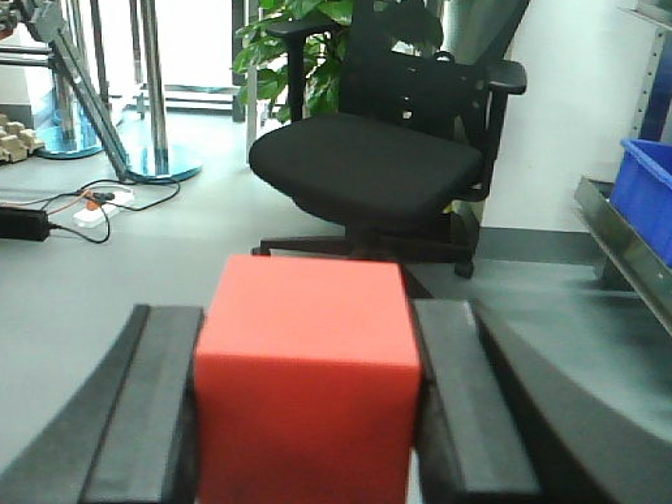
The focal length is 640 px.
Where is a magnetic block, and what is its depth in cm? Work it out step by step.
Position in the image: (309, 367)
Edges: (196, 380), (420, 380)
Span in pixels = 420 - 196 = 224 px
Real span ~ 2.9 cm
Depth = focal length * real span / span in pixels = 640 * 2.9 / 224 = 8.3 cm
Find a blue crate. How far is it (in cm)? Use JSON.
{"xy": [666, 185], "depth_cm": 135.2}
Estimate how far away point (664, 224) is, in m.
1.342
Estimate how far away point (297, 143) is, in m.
1.572
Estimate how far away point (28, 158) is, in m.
2.518
